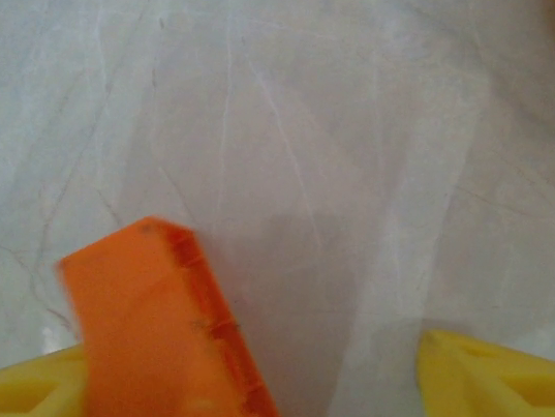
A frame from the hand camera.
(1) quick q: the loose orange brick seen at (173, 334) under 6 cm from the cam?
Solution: No.
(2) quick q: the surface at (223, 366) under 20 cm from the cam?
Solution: Yes.
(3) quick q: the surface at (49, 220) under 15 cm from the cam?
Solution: Yes.
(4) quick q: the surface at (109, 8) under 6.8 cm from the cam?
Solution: No.
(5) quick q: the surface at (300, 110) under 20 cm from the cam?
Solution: Yes.
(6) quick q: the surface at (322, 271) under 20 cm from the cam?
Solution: Yes.
